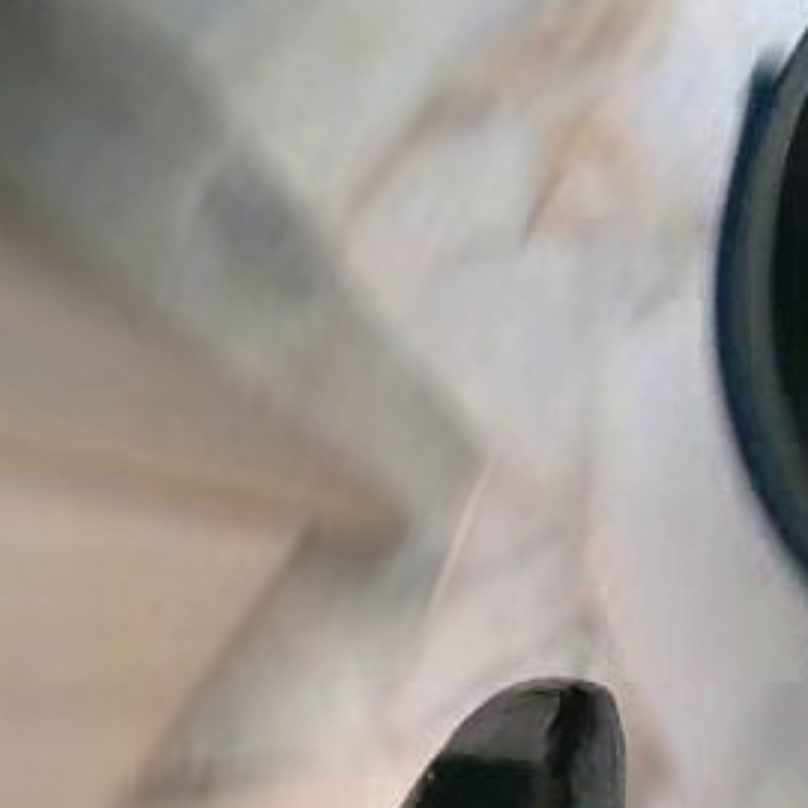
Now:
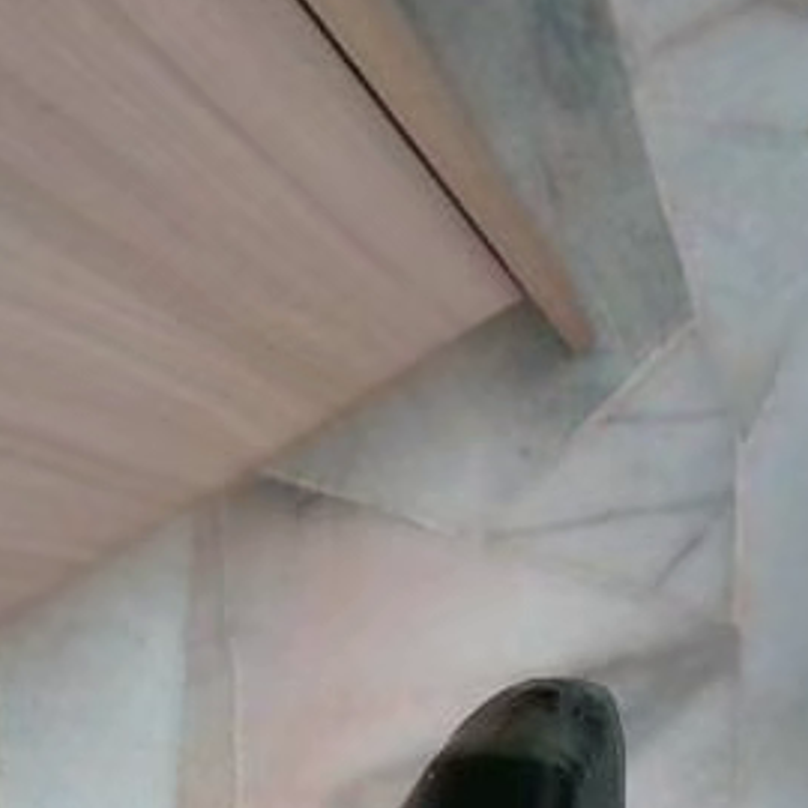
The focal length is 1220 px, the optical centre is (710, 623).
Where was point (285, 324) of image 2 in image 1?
[67, 677]
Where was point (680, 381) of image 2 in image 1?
[503, 518]
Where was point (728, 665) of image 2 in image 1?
[662, 770]
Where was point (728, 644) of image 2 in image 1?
[653, 755]
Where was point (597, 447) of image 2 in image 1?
[452, 614]
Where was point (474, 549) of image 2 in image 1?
[380, 758]
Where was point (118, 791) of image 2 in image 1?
out of view
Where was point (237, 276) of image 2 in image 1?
out of view
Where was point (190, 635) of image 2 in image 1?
out of view
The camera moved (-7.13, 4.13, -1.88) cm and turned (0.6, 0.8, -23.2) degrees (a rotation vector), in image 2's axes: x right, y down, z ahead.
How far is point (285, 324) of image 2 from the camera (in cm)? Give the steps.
Same point in image 1: (67, 677)
Lens distortion: small
Without the rotation = (67, 677) rotated by (-0.6, -0.8, 23.2) degrees = (74, 427)
Shift in x = 74 - 285 = -211 px
Pixels from centre = 74 - 710 = -636 px
Depth = (focal length * move right - pixels from centre * move ahead) / shift = (1220 * (-7.13) - (-636) * (-1.88)) / (-211) = (-8698.6 - 1195.68) / (-211) = -9894.28 / (-211) = 46.9 cm
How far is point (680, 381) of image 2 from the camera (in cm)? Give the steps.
Same point in image 1: (503, 518)
Lens distortion: small
Without the rotation = (503, 518) rotated by (-0.6, -0.8, 23.2) degrees = (542, 454)
Shift in x = 542 - 680 = -138 px
Pixels from centre = 542 - 710 = -168 px
Depth = (focal length * move right - pixels from centre * move ahead) / shift = (1220 * (-7.13) - (-168) * (-1.88)) / (-138) = (-8698.6 - 315.84) / (-138) = -9014.44 / (-138) = 65.3 cm
